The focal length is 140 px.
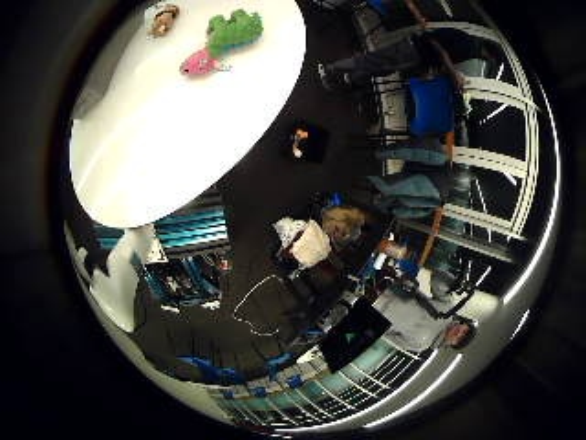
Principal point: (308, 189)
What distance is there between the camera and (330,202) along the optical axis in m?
1.162

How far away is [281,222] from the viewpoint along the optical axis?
1.118 metres

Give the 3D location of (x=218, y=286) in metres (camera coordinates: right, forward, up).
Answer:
(-0.398, 0.437, -0.436)

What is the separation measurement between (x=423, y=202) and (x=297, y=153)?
3.899 feet

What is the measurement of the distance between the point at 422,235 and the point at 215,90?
3.332 meters

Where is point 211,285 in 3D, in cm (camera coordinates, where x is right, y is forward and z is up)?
(-39.7, 39.4, -39.5)

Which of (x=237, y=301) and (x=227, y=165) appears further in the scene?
(x=237, y=301)

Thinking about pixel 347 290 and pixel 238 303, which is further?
pixel 238 303

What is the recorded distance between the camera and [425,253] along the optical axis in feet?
5.116

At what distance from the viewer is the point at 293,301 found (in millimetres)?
1548

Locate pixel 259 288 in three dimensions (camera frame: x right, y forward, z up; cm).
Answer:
(-57.4, 126.6, -115.1)

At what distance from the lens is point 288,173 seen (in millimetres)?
1160

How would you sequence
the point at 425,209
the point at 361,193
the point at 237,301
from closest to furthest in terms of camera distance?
the point at 425,209 → the point at 237,301 → the point at 361,193

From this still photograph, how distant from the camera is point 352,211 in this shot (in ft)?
3.382

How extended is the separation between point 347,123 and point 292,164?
859 mm

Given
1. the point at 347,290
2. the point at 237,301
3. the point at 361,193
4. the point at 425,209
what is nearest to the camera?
the point at 347,290

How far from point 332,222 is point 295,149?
26.45 inches

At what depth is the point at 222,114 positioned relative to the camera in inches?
10.43

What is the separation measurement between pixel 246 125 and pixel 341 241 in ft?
4.212

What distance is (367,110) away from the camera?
5.436 ft

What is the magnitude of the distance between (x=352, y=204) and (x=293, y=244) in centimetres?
55.9

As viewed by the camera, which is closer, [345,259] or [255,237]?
[255,237]

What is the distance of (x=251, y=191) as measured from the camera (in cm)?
100.4
